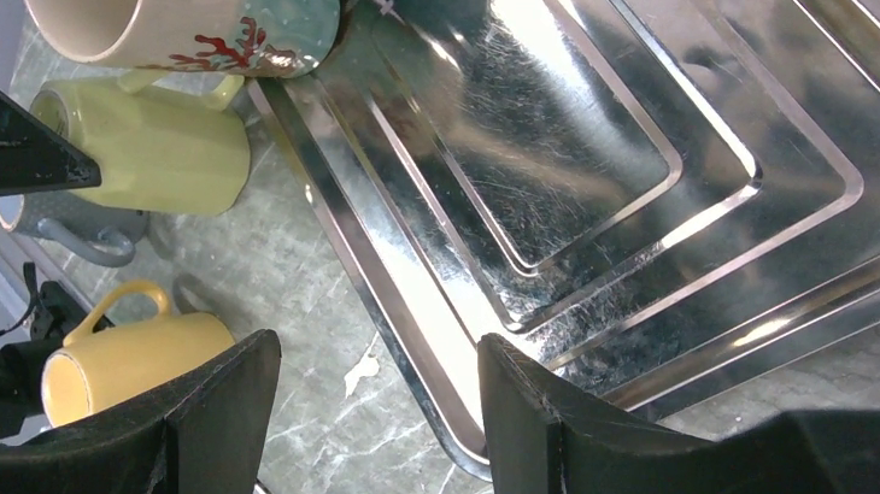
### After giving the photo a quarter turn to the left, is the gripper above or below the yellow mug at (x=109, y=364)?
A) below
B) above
B)

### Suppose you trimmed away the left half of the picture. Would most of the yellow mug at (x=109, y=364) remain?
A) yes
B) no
B)

